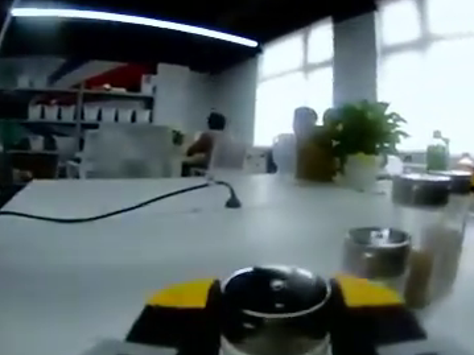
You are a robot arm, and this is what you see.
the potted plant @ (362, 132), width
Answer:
From the image, the width of the potted plant @ (362, 132) is estimated at 11.3 inches.
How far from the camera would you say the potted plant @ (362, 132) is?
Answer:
From where the picture was taken, the potted plant @ (362, 132) is about 41.7 inches away.
